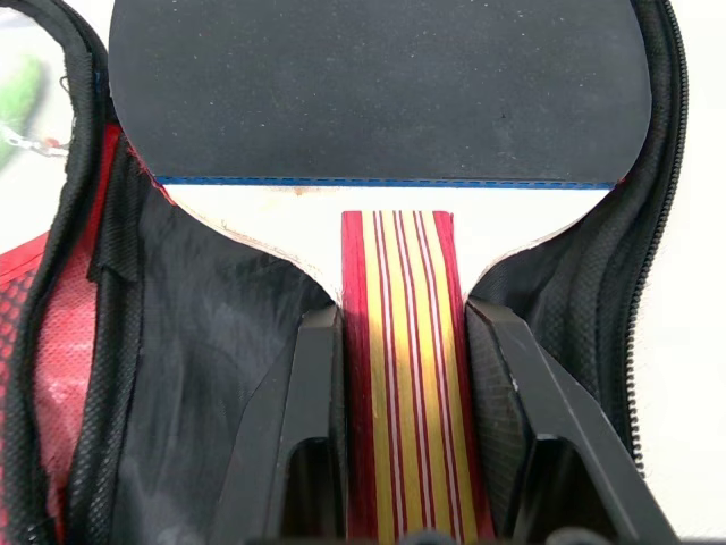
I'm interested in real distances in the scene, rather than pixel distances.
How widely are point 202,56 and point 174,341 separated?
7.4cm

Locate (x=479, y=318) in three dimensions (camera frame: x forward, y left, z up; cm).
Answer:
(8.1, -2.2, -0.8)

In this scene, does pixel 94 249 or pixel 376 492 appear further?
pixel 94 249

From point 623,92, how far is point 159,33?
4.90 inches

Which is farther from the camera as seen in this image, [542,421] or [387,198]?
[387,198]

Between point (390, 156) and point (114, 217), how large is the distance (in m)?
0.085

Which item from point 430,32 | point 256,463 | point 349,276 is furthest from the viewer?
point 430,32

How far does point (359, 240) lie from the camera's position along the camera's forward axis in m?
0.099

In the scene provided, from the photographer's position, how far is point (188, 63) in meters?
0.112

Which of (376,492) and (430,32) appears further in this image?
(430,32)

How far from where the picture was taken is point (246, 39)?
116 mm

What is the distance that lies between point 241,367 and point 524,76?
0.107 meters

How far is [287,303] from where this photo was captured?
0.111m

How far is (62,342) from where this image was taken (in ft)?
0.395

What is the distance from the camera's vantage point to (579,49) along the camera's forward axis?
0.124 m

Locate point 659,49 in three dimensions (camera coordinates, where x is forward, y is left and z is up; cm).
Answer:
(13.3, -9.1, 6.7)

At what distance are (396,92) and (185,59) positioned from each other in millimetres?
54

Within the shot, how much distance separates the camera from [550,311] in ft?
0.362

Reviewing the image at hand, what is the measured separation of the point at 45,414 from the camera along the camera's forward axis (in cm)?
11.3

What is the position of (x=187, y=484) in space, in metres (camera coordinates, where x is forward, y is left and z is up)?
(0.105, 0.040, -0.050)

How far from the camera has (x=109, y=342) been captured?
0.117 meters

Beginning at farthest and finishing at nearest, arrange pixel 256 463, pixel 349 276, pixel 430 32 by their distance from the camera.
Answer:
pixel 430 32 > pixel 349 276 > pixel 256 463

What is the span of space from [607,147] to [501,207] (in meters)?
0.037
